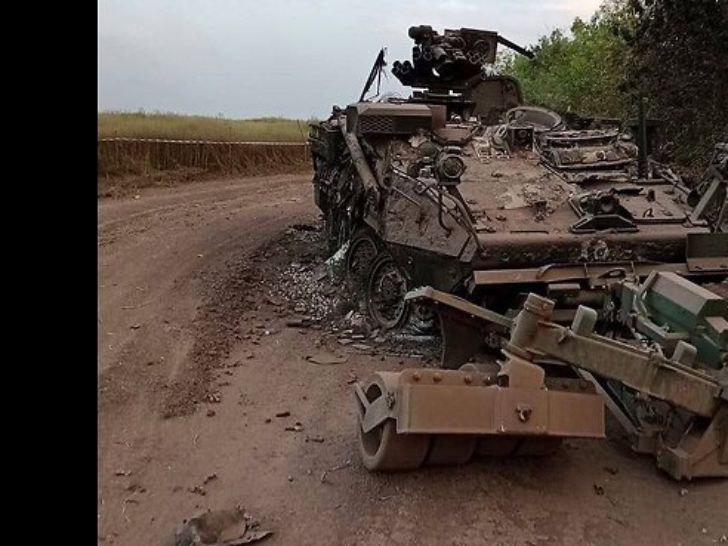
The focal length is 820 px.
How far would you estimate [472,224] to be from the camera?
626cm

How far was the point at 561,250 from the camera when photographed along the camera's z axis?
20.1 feet

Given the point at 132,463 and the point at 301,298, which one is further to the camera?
the point at 301,298

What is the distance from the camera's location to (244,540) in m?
4.19

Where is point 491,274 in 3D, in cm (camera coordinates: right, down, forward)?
(95, 2, 607)

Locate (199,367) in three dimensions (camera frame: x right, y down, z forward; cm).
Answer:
(-134, 77, 721)

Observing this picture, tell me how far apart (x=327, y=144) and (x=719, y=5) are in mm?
9352

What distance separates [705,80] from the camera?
2.07 meters

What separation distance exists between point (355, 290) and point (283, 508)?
4442mm

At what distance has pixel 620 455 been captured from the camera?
487 centimetres

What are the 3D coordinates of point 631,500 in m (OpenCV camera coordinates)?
(1.42, 1.22, 4.33)

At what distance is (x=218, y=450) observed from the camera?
18.2 feet

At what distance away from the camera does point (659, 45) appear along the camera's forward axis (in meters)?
2.29

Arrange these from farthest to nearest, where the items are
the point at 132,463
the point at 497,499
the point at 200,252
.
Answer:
the point at 200,252, the point at 132,463, the point at 497,499

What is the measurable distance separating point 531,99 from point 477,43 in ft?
5.64

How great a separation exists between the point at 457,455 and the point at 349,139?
17.5ft

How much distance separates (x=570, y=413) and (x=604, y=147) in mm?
3855

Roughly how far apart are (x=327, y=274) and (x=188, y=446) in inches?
193

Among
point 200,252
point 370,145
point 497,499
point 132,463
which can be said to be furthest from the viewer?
point 200,252

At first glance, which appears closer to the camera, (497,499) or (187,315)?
(497,499)

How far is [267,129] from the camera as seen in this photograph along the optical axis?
2335cm

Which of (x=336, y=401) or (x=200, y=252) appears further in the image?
(x=200, y=252)

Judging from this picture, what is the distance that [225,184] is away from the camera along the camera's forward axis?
19.7 metres
